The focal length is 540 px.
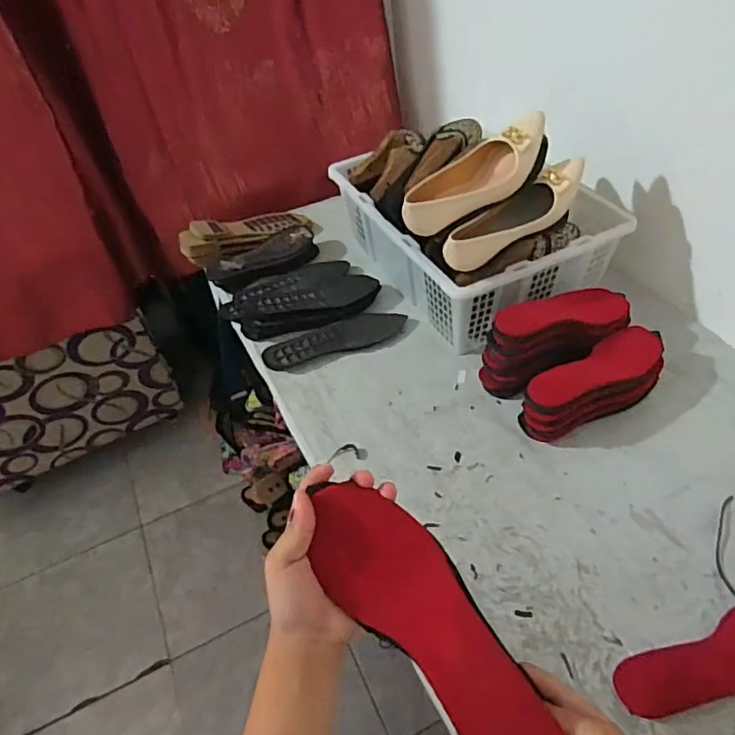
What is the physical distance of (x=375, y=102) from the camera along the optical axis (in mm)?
1387

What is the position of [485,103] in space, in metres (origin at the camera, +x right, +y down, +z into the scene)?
(0.274, -0.612, 1.253)

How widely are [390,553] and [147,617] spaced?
135.2cm

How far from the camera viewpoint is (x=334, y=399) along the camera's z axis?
2.813 feet

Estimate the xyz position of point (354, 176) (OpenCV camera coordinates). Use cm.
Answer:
(-2.4, -36.3, 102.4)

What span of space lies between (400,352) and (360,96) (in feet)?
2.631

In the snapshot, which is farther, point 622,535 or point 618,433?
point 618,433

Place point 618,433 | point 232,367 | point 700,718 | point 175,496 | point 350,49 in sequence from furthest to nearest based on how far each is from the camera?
point 175,496
point 232,367
point 350,49
point 618,433
point 700,718

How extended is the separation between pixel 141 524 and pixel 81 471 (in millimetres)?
276

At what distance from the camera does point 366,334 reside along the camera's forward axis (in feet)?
3.139

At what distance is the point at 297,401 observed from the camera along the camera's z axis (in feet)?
2.812

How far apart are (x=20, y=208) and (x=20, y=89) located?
0.744ft

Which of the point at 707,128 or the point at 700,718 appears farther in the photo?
the point at 707,128

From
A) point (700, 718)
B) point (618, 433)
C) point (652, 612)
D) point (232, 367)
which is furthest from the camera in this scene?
point (232, 367)

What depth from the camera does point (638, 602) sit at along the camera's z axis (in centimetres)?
61.4

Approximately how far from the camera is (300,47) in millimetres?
1275

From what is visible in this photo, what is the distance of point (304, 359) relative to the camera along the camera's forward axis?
2.986 feet

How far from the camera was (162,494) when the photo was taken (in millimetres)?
1666

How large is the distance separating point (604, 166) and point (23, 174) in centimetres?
116.3

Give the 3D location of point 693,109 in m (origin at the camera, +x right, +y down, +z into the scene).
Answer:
(0.504, -0.398, 0.834)

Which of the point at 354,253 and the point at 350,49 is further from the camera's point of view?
the point at 350,49

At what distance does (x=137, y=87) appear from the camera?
1.194 metres

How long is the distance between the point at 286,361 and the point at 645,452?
0.559 m
